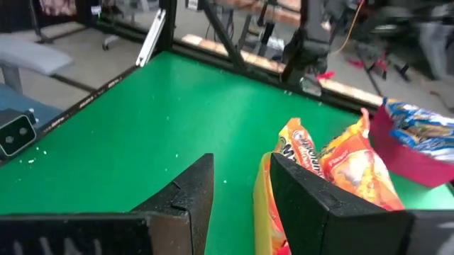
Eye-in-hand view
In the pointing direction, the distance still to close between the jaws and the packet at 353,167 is 8.9 cm.
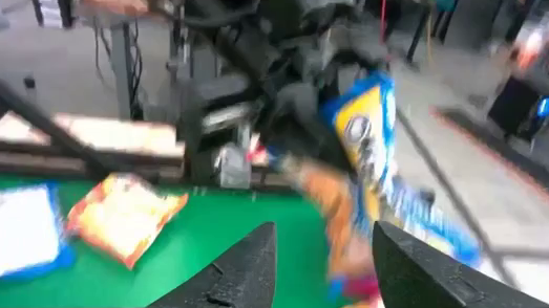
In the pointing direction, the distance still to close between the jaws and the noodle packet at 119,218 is 29.6 cm.
